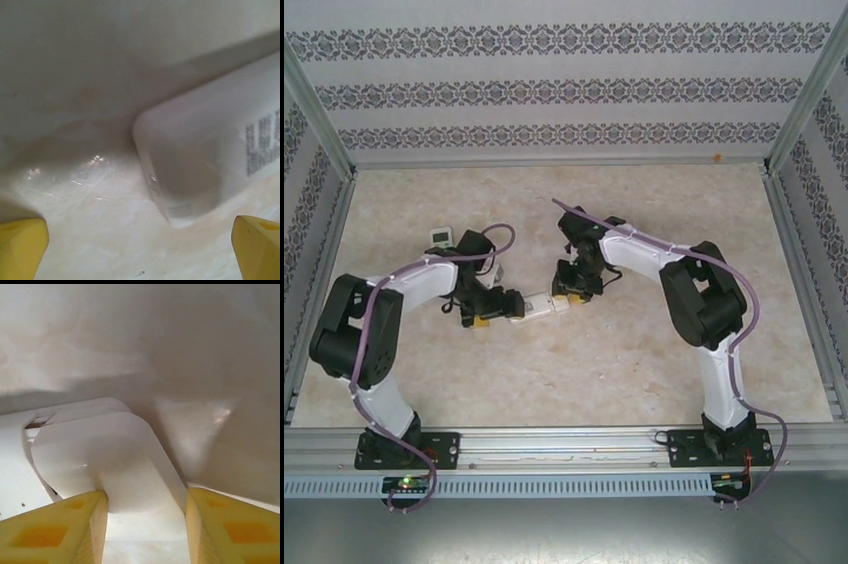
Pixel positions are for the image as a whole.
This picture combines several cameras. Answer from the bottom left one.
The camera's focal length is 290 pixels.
[request] In the photo, does the white cover near (103, 459) appear to the left of the hand? True or false?
[reply] True.
[request] From the wrist camera's point of view, how high or low is the white cover near (103, 459) relative to the gripper's aim in inches? Use signs: + is down.
[reply] -0.6
